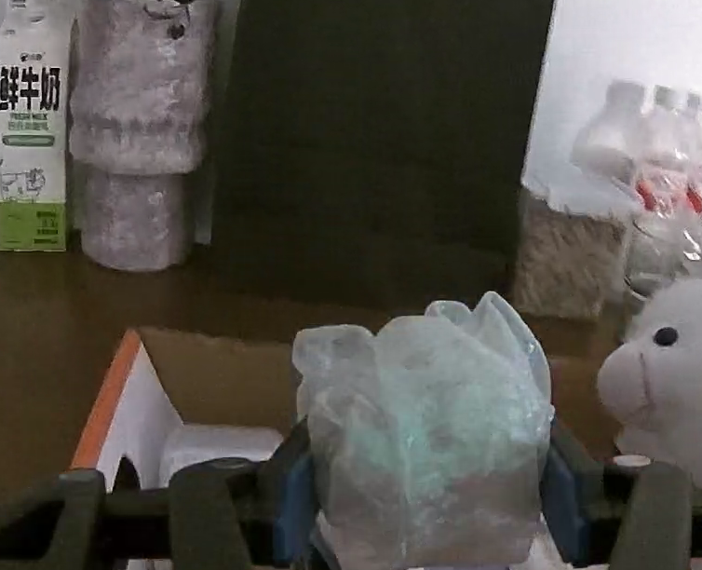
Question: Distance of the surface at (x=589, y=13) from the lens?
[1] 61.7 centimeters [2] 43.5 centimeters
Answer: 1

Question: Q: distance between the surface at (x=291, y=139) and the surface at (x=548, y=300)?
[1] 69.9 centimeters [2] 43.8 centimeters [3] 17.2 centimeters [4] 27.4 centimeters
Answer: 4

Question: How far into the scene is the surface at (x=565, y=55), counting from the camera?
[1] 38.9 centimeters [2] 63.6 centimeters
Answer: 2

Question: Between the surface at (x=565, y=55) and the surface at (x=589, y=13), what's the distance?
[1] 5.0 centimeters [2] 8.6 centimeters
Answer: 1

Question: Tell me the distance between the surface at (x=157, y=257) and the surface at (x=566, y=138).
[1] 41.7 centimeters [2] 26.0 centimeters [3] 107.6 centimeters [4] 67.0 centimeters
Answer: 1

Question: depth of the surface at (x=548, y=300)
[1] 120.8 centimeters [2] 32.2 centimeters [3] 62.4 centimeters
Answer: 3

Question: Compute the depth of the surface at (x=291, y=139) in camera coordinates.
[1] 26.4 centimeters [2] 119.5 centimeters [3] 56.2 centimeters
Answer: 3

